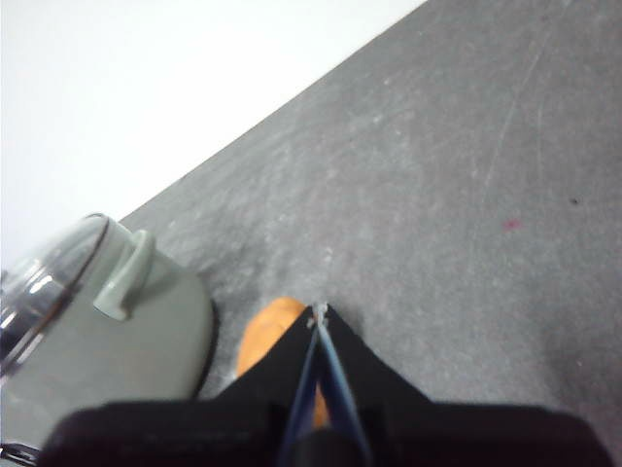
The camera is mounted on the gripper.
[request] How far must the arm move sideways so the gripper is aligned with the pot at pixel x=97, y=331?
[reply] 15.3 centimetres left
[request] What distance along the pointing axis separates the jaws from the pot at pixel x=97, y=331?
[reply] 14.5 centimetres
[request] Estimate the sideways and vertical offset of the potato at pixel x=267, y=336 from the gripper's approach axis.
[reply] 2.9 centimetres left and 7.3 centimetres down
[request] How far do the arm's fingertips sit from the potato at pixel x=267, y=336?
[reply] 12.4 centimetres
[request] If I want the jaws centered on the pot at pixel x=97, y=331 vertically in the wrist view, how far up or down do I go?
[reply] 10.2 centimetres down
